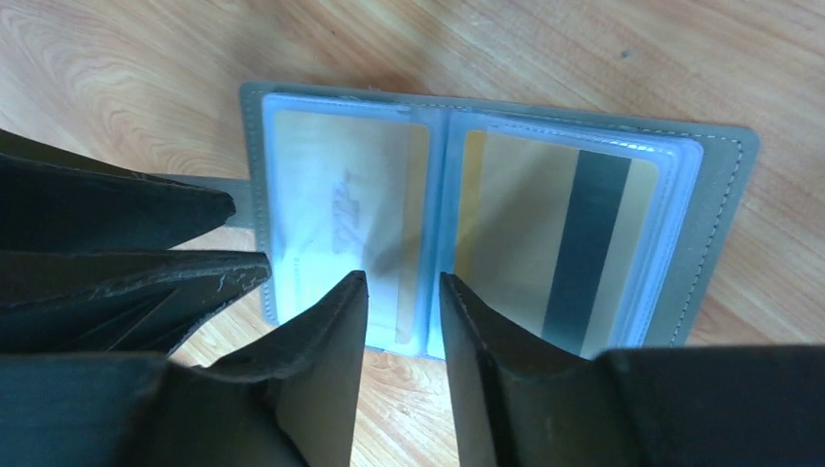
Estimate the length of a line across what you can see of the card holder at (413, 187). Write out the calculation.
Real size ≈ 14.6 cm
Edges: (254, 211), (683, 248)
Size in the image = sqrt((683 - 254)^2 + (248 - 211)^2) = 431 px
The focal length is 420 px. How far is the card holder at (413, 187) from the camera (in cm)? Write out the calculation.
Depth = focal length * real size / size in the image = 420 * 14.6 / 431 = 14.2 cm
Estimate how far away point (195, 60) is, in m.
0.175
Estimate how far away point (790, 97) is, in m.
0.101
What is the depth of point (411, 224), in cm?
14.4
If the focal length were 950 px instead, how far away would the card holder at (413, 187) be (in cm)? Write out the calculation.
Depth = focal length * real size / size in the image = 950 * 14.6 / 431 = 32.2 cm
